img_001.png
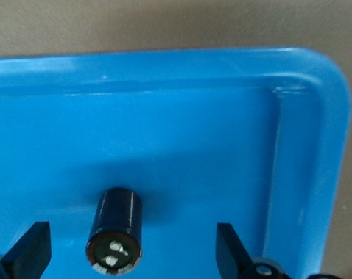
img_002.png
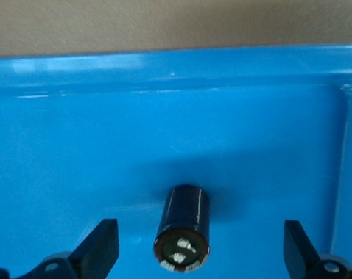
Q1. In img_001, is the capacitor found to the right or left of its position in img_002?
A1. left

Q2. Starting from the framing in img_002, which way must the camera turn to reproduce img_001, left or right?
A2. right

